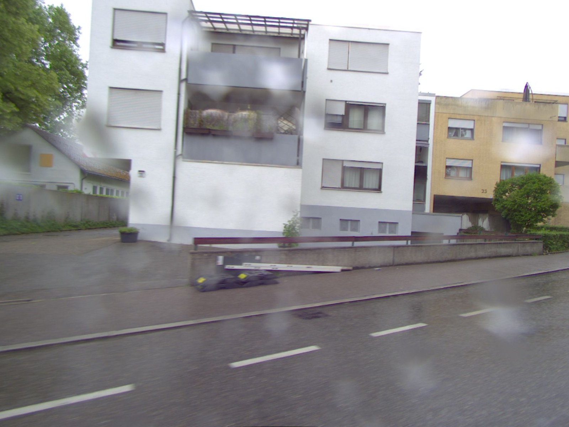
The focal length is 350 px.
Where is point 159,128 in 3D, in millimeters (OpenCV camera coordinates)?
(-4558, -2979, 12788)

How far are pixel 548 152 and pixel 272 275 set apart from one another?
2716cm

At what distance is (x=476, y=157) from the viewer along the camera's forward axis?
25.3 m

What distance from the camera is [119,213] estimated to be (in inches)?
1024

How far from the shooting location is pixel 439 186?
82.4 feet

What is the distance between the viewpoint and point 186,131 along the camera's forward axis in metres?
12.9

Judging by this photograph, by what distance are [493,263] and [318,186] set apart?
8.08 metres

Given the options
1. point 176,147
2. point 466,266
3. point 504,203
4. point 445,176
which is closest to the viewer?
point 466,266

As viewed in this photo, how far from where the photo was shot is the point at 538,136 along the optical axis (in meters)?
25.5

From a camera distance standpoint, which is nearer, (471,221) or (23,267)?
(23,267)

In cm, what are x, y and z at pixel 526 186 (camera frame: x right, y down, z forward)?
(1181, -123, 1719)

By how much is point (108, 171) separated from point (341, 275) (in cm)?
2715

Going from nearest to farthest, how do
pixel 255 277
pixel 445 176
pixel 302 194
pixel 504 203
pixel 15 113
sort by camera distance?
1. pixel 255 277
2. pixel 302 194
3. pixel 504 203
4. pixel 15 113
5. pixel 445 176

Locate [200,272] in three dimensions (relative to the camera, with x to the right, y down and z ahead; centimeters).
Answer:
(-165, 112, 691)

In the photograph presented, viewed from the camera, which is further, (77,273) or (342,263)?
(342,263)

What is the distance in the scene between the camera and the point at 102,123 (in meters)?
12.7

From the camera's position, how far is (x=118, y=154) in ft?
41.8

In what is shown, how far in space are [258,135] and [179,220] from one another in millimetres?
4181

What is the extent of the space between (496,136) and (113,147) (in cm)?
2519

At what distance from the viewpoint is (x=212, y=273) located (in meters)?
6.89

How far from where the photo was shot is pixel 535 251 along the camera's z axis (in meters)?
14.3

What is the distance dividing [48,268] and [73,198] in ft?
49.4
